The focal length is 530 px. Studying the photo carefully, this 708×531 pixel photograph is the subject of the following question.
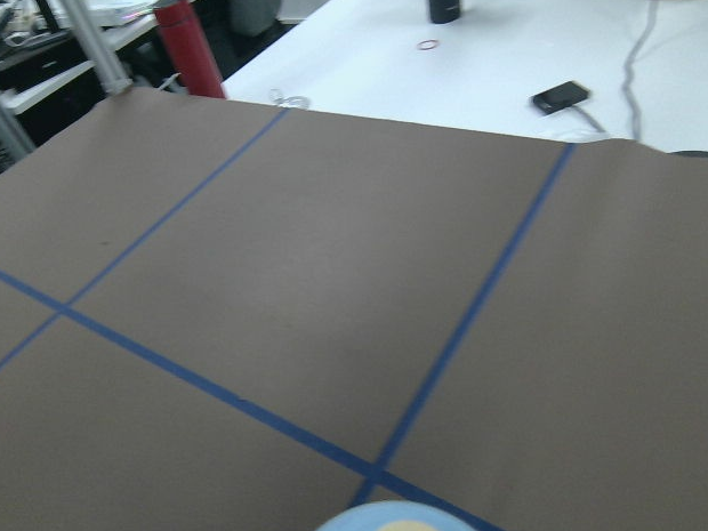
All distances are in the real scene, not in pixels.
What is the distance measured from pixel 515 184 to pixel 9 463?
1.625 ft

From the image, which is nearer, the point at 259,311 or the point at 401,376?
the point at 401,376

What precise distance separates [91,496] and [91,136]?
1.884ft

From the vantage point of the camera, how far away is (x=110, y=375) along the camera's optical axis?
44.5cm

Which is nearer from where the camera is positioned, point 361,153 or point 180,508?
point 180,508

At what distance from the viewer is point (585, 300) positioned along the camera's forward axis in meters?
0.41

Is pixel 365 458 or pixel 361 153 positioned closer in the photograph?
pixel 365 458

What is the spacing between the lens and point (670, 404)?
0.34 m

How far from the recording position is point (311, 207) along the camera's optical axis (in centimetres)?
55.6

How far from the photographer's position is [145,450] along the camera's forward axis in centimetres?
38.7

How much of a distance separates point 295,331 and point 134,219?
0.917 feet

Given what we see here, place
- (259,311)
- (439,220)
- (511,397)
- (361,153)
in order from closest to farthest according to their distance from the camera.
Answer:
1. (511,397)
2. (259,311)
3. (439,220)
4. (361,153)

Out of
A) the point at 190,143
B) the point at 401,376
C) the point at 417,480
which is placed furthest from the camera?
the point at 190,143

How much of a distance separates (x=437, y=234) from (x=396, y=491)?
0.24 meters

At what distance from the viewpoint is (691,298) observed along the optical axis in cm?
39.4

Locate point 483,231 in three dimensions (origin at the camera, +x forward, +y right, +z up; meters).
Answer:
(0.484, 0.118, 0.031)

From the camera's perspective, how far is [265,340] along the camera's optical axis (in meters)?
0.44

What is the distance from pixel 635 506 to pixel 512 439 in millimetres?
76

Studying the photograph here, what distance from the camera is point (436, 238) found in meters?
0.49

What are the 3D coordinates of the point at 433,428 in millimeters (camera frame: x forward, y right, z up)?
(358, 54, -111)

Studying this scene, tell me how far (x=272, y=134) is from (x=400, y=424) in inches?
17.47

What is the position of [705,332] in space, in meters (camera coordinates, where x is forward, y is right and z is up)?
(0.372, 0.247, -0.048)

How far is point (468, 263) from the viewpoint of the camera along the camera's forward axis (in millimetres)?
459
